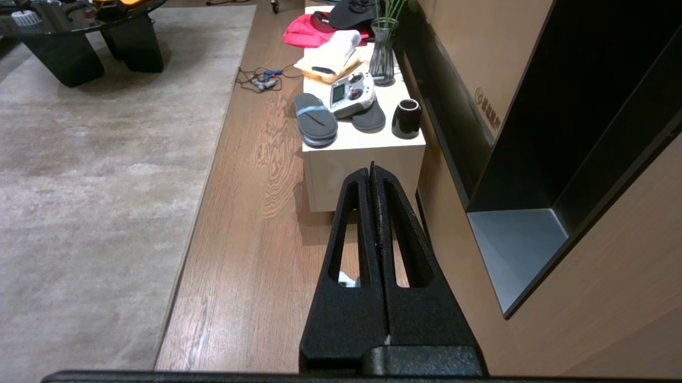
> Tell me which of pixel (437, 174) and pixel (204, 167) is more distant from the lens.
pixel (204, 167)
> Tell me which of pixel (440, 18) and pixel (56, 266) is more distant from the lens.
pixel (56, 266)
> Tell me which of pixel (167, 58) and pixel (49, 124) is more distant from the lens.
pixel (167, 58)
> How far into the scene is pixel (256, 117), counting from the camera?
1.83 m
